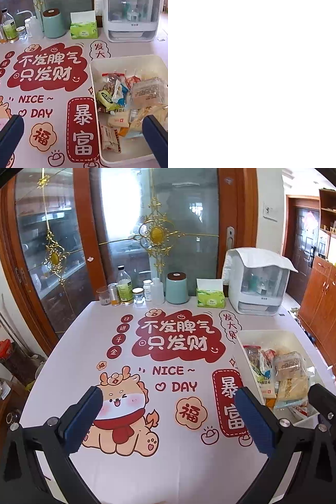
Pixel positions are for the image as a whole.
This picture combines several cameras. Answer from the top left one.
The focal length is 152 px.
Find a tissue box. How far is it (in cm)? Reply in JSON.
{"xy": [83, 28], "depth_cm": 70.0}
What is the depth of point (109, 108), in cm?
38.9
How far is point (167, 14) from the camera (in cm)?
267.2
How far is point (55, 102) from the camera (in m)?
0.474
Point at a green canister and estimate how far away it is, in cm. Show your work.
Position in the image: (52, 24)
Opposite edges: (43, 26), (64, 20)
Apparent span = sqrt((64 - 43)^2 + (26 - 20)^2) = 22 px
Actual span: about 10.9 cm
Distance = focal length * actual span / apparent span = 152 * 10.9 / 22 = 75.3 cm
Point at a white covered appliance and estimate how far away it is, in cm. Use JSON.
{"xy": [129, 11], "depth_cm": 58.8}
